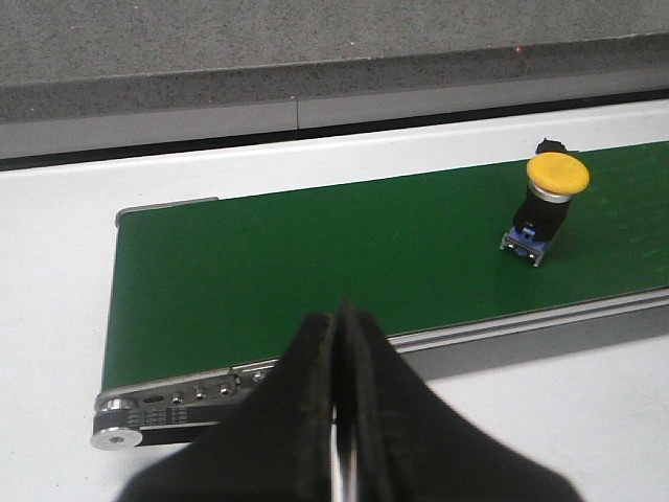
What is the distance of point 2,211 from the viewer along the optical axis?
49.3 centimetres

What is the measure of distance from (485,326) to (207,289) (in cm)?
18.9

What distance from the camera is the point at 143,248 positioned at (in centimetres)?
37.8

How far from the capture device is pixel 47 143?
529mm

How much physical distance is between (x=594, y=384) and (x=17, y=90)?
1.793 feet

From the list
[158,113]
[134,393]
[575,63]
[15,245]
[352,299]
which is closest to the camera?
[134,393]

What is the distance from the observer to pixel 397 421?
71 mm

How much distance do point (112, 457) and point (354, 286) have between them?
0.642 feet

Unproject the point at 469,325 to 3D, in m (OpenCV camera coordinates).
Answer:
(0.089, 0.065, 0.340)

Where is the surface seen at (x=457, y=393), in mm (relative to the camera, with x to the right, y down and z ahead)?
(88, 120, 372)

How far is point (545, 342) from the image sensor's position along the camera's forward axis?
1.315 feet

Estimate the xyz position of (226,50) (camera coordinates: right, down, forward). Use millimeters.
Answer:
(-110, -178, 520)

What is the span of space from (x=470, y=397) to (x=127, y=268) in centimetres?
26.2

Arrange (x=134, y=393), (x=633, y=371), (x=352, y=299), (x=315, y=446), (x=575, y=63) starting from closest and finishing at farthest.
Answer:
(x=315, y=446), (x=134, y=393), (x=352, y=299), (x=633, y=371), (x=575, y=63)

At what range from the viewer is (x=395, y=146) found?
0.572 meters

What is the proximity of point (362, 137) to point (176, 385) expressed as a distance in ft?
1.189

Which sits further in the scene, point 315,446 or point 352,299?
point 352,299

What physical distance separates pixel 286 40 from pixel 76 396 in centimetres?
38.2

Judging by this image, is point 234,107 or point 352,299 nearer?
point 352,299

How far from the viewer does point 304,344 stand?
97 millimetres

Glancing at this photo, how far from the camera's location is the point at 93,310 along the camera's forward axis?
41.9 centimetres

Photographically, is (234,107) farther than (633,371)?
Yes

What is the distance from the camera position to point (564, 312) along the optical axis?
13.68 inches
